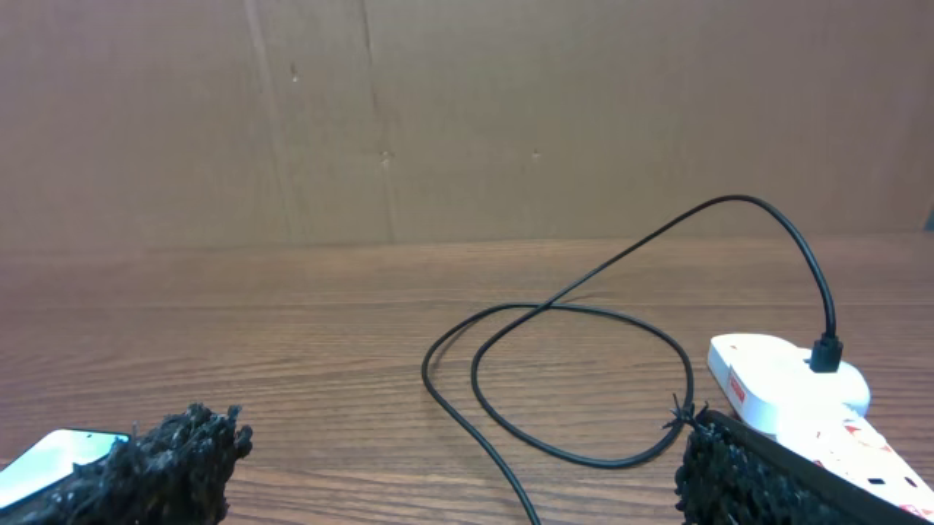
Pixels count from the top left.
* **Euclidean distance to the phone from fingertips (cm):** 38.5
